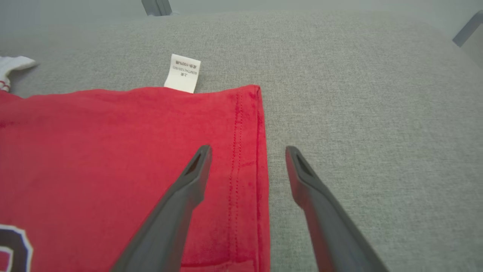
straight-line distance the care label to the red hem (cm): 8
range to the care label (cm): 17
estimated width of the care label (cm): 3
range to the red hem (cm): 15
